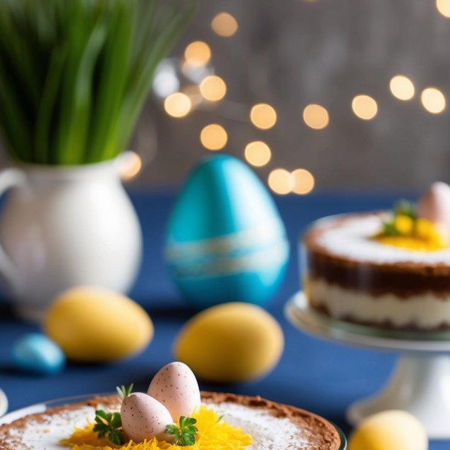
[INFO] the blue speckled egg at column 226, row 236 est. width: 0.1 m
[INFO] camera depth of the white pitcher at column 56, row 232: 1.7 m
